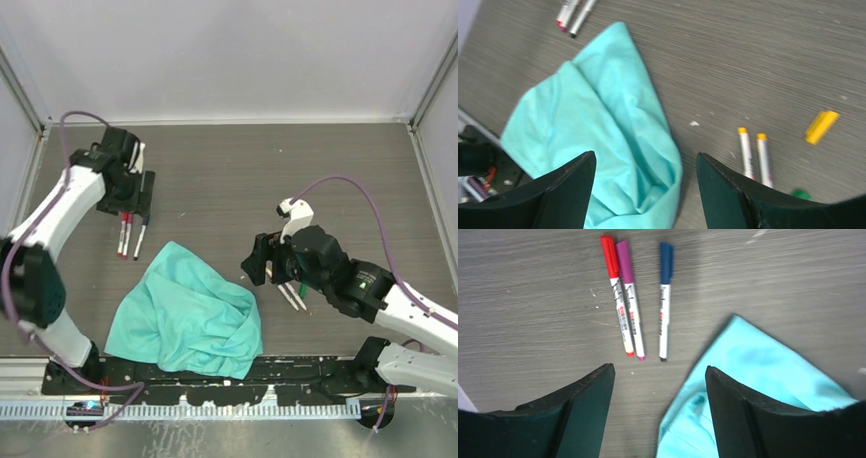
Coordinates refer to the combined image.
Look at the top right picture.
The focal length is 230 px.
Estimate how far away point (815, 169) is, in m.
0.26
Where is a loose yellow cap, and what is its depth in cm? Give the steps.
Position in the image: (821, 126)
Opposite edges: (806, 142), (833, 111)
Span in pixels = sqrt((833 - 806)^2 + (142 - 111)^2) = 41 px
True span ≈ 4.3 cm
Distance from the camera = focal length * true span / span in pixels = 230 * 4.3 / 41 = 24.1 cm
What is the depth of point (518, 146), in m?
0.41
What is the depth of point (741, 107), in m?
0.29
